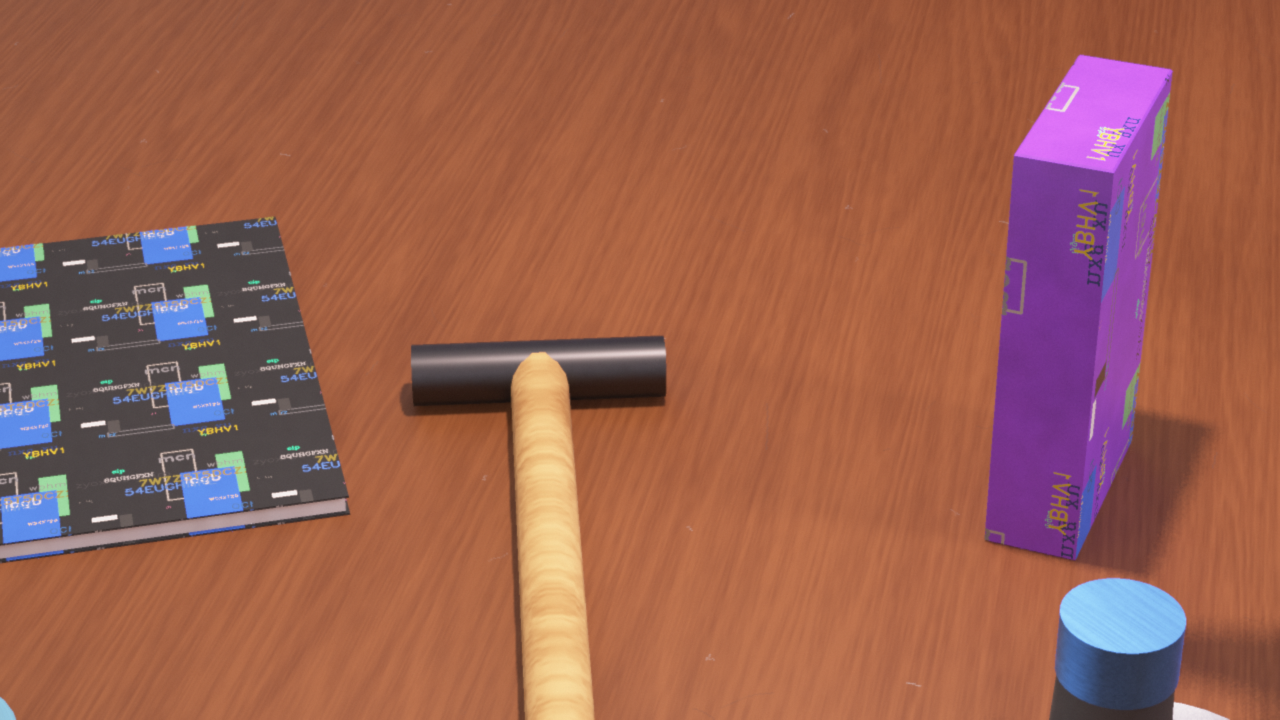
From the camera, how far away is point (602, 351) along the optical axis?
113.8cm

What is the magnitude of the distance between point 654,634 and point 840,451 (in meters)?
0.15

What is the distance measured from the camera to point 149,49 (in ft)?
4.82

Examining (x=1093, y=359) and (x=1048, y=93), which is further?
(x=1048, y=93)

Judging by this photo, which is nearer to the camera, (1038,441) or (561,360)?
(1038,441)

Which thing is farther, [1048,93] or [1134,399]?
[1048,93]

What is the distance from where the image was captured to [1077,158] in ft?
3.17

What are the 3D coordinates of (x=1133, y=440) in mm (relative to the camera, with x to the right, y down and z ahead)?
(211, 34, 1122)

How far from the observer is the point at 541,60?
145.4cm

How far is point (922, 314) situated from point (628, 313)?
13.6cm

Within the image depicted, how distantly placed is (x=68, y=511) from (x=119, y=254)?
21.5cm

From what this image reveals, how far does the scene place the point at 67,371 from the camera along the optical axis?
1.16 metres

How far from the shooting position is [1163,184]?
4.342 ft

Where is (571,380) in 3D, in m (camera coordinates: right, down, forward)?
(-0.030, 0.009, 1.136)

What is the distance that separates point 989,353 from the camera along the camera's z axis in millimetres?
1184

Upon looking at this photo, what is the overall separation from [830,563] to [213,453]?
0.863 ft

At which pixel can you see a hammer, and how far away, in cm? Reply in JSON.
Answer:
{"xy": [545, 480], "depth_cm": 105.3}

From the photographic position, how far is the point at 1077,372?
100.3 centimetres
